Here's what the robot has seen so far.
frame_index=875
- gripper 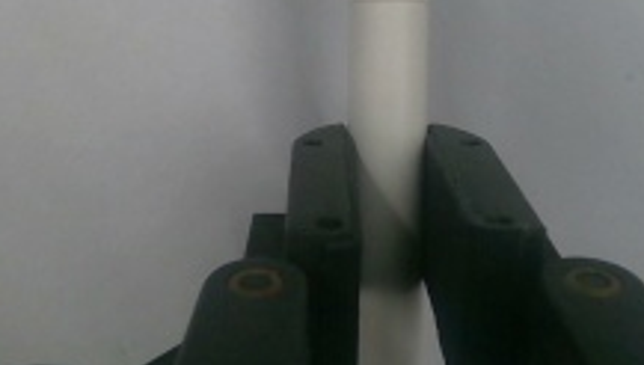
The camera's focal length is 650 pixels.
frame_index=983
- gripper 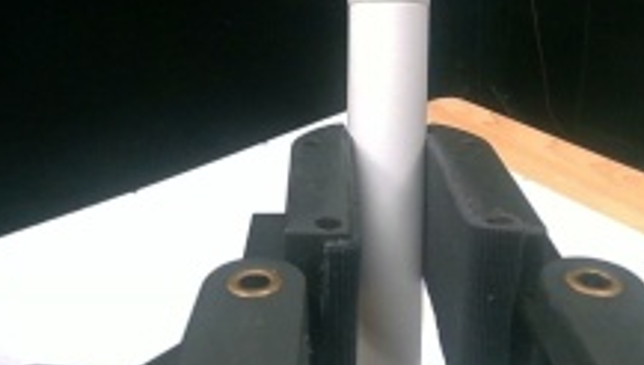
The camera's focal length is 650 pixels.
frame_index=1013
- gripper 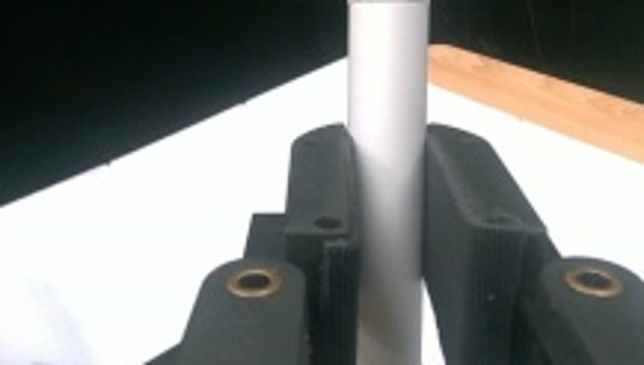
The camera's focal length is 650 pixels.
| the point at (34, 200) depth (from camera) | 46 cm. |
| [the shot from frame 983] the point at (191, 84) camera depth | 100 cm. |
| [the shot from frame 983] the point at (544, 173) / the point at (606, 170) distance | 5 cm. |
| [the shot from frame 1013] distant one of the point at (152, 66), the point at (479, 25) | The point at (479, 25). |
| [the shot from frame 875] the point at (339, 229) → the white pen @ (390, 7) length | 3 cm. |
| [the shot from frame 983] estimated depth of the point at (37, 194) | 91 cm. |
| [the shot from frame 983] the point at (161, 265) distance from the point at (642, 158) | 144 cm. |
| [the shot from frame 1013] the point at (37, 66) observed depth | 83 cm. |
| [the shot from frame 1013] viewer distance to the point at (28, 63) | 83 cm. |
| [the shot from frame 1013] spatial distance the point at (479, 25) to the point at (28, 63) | 92 cm. |
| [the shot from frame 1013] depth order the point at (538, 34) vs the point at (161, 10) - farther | The point at (538, 34). |
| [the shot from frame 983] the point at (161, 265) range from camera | 44 cm. |
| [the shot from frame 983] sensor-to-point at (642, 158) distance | 157 cm. |
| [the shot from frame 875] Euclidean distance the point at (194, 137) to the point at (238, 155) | 1 cm. |
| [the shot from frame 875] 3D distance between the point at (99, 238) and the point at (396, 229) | 6 cm. |
